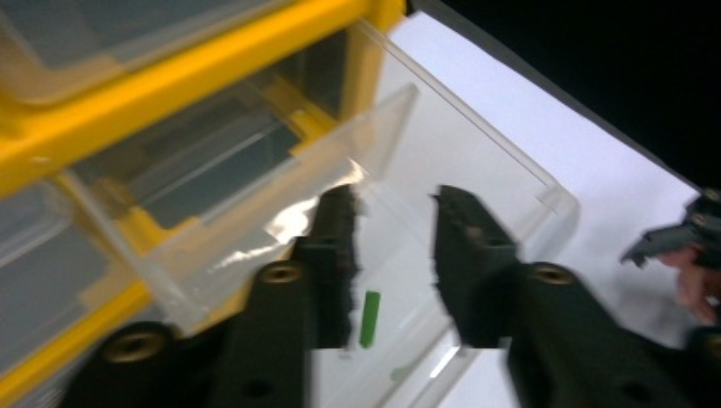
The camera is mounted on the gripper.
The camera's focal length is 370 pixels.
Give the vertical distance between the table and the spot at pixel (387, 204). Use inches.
It's 4.8 inches up.
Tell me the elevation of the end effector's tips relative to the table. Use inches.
The tips are 7.6 inches up.
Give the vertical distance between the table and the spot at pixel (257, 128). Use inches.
Its height is 4.7 inches.
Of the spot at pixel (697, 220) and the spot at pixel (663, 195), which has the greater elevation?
The spot at pixel (697, 220) is higher.
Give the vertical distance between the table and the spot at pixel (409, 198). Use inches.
Its height is 5.0 inches.
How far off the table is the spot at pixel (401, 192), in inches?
It's 5.0 inches up.
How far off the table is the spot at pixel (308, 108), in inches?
It's 5.0 inches up.
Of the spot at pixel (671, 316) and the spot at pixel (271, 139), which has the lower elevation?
It's the spot at pixel (671, 316).
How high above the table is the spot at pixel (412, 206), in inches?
Its height is 4.9 inches.
